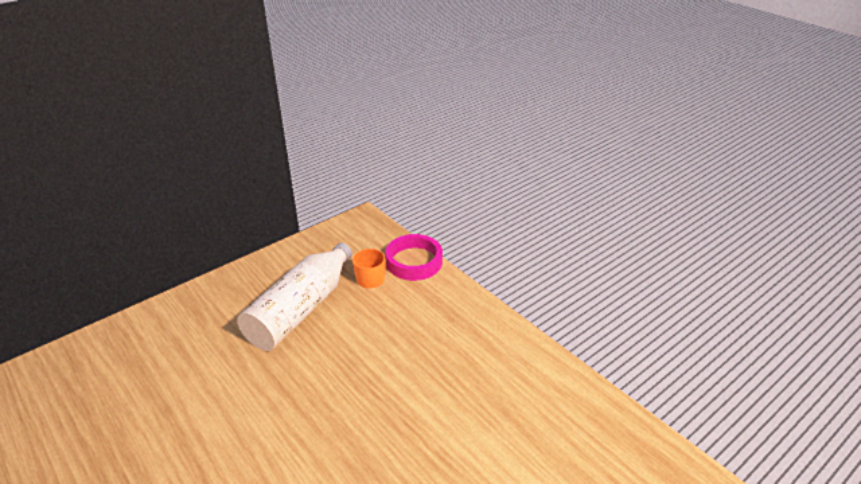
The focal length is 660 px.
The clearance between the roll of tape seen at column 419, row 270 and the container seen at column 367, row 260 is 1.0 cm.
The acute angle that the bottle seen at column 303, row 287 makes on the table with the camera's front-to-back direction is 30 degrees.
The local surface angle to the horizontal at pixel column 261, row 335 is 90 degrees.
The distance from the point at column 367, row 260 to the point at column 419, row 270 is 8.8 cm.
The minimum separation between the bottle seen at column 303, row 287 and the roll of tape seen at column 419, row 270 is 5.5 cm.
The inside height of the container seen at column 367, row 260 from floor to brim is 3.8 cm.
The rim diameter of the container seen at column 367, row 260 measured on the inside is 4.8 cm.
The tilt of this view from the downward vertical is 52 degrees.
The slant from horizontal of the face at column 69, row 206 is 90 degrees.
